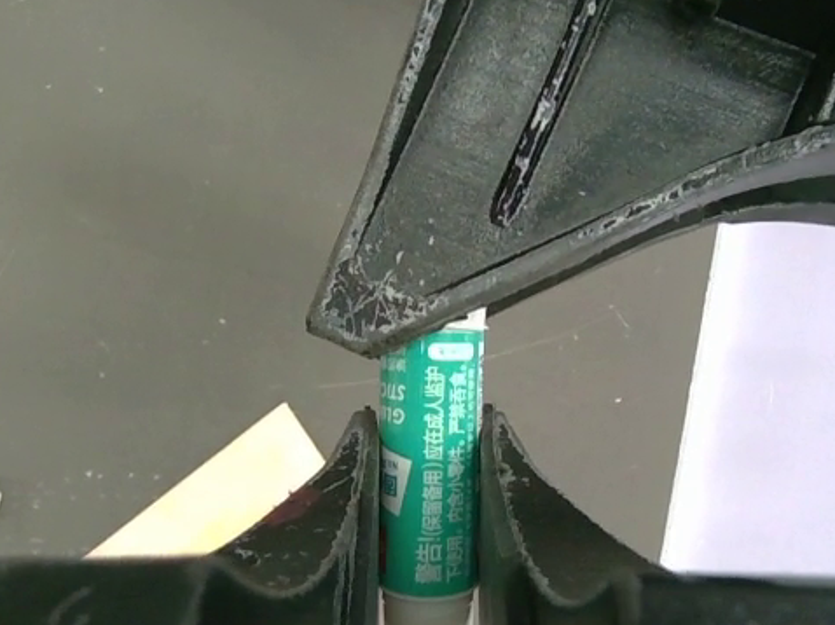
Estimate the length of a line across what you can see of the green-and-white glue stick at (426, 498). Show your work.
Physical size ≈ 1.4 cm
Edges: (382, 497), (478, 501)
Apparent size = sqrt((478 - 382)^2 + (501 - 497)^2) = 96 px
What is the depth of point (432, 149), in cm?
11.0
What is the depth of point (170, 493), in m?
0.403
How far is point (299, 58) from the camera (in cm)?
43.2
